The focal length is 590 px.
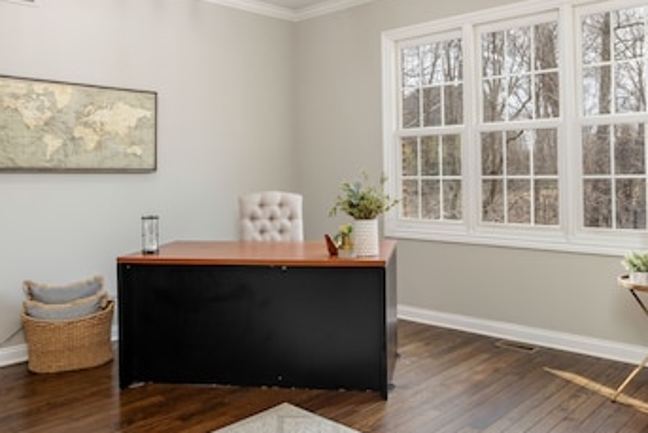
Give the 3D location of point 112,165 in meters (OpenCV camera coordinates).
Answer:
(-1.53, -0.39, 4.40)

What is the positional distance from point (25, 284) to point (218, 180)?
1674 mm

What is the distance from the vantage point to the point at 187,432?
292 cm

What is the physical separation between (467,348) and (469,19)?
2402 mm

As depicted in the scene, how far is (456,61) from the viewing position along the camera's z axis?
4.50m

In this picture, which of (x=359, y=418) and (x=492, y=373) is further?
(x=492, y=373)

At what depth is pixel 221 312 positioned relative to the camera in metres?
3.43

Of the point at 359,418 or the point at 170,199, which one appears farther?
the point at 170,199

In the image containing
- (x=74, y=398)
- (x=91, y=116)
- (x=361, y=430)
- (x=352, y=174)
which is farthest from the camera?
(x=352, y=174)

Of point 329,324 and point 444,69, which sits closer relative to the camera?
point 329,324

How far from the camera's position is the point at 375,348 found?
324 cm

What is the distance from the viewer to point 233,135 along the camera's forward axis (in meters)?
5.18

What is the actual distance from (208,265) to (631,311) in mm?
2595

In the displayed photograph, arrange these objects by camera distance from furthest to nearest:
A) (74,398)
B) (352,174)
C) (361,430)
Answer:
(352,174)
(74,398)
(361,430)

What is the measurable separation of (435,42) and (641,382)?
2831mm

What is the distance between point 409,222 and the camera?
15.9 ft

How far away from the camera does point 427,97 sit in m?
4.72

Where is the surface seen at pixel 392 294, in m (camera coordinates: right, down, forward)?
(0.40, 0.44, 3.41)

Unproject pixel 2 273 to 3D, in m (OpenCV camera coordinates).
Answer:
(-2.06, 0.35, 4.01)

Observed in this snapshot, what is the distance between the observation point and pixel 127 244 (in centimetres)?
458

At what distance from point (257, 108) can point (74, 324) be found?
7.89ft

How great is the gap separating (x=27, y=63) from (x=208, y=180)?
161 centimetres

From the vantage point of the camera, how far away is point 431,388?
11.0 ft
